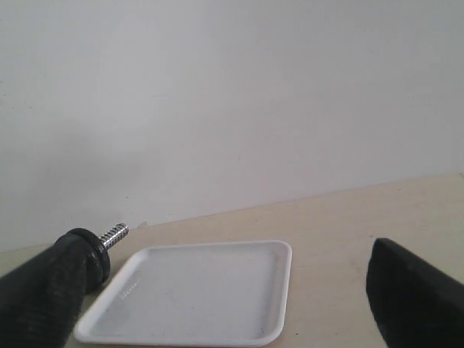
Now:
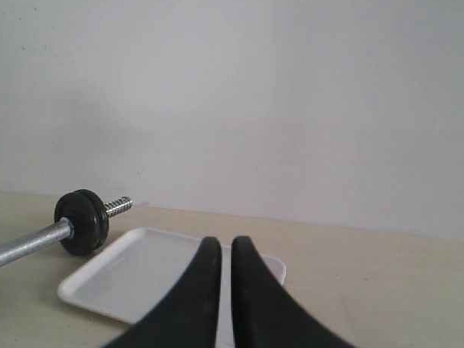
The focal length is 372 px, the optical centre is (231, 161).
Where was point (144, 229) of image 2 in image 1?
[147, 250]
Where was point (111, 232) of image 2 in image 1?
[115, 262]
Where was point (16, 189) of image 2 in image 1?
[14, 246]
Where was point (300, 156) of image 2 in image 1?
[277, 136]
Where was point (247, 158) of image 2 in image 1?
[227, 152]
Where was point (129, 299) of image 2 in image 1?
[145, 322]
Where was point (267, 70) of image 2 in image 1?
[221, 62]
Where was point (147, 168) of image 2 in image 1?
[134, 190]
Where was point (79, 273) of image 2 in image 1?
[91, 311]
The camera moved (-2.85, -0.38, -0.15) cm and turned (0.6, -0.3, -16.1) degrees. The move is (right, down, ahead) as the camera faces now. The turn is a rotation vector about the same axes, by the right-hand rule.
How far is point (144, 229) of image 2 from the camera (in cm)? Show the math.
In image 1: (147, 250)
Lens distortion: small
Corrected for the turn = (147, 250) rotated by (-0.6, 0.3, 16.1) degrees = (127, 227)
Parallax in x = 127 − 144 = -17 px
Pixels from centre = 127 − 231 = -104 px
Depth = (focal length × move right − pixels from centre × move ahead) ÷ parallax = (372 × (-2.85) − (-104) × (-0.15)) ÷ (-17) = (-1060.2 − 15.6) ÷ (-17) = -1075.8 ÷ (-17) = 63.3 cm
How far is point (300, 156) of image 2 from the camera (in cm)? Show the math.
In image 1: (277, 136)
Lens distortion: small
Corrected for the turn = (277, 136) rotated by (-0.6, 0.3, 16.1) degrees = (284, 154)
Parallax in x = 284 − 300 = -16 px
Pixels from centre = 284 − 231 = 53 px
Depth = (focal length × move right − pixels from centre × move ahead) ÷ parallax = (372 × (-2.85) − 53 × (-0.15)) ÷ (-16) = (-1060.2 − (-7.95)) ÷ (-16) = -1052.25 ÷ (-16) = 65.8 cm
